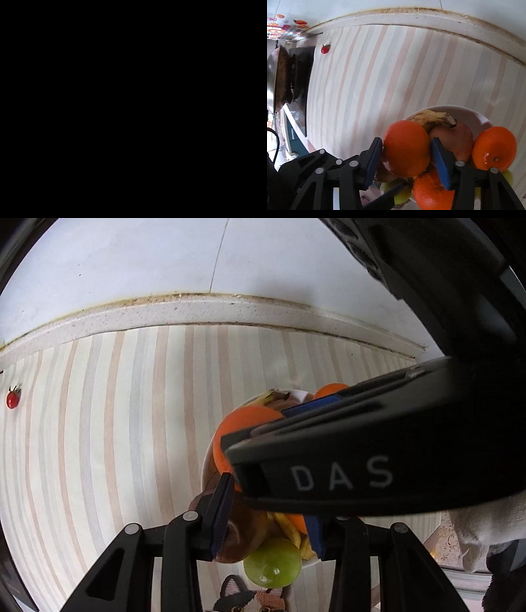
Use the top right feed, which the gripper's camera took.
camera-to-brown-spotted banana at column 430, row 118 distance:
5.5 inches.
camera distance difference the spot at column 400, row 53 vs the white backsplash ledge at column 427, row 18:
2.3 inches.
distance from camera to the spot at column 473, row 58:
6.2 inches.
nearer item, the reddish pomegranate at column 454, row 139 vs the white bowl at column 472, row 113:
The reddish pomegranate.
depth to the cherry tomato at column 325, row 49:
12.1 inches.
